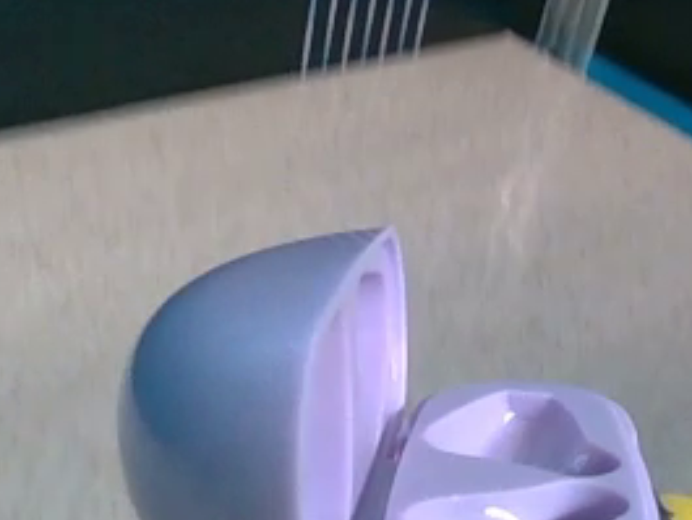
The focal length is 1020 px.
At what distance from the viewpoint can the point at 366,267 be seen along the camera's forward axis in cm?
8.2

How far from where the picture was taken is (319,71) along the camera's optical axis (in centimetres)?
72.8

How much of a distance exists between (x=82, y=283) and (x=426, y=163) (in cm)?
24.0

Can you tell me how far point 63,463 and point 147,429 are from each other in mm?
364

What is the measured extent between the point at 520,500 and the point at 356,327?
1.9cm

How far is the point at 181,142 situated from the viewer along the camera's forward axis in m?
0.619

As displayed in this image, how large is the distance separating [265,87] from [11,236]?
0.753ft

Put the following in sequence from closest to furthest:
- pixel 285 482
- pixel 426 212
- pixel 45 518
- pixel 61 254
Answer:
pixel 285 482
pixel 45 518
pixel 61 254
pixel 426 212

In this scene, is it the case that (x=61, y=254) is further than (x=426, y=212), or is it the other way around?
(x=426, y=212)

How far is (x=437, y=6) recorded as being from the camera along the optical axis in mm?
771

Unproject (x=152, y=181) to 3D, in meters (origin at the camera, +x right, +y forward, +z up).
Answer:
(-0.104, 0.580, 0.044)

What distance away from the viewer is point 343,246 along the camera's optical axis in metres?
0.080

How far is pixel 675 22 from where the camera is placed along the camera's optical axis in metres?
0.808

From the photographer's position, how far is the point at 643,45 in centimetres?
83.8

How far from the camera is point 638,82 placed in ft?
2.783

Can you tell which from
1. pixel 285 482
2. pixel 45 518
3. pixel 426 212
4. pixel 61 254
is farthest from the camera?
pixel 426 212

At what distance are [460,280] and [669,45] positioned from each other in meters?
0.392

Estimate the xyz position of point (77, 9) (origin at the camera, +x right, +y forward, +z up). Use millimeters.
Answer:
(-146, 580, 139)

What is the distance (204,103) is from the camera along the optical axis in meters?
0.664

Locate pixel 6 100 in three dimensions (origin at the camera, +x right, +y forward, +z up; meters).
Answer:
(-0.183, 0.584, 0.088)

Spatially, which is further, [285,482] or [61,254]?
[61,254]

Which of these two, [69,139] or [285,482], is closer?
[285,482]
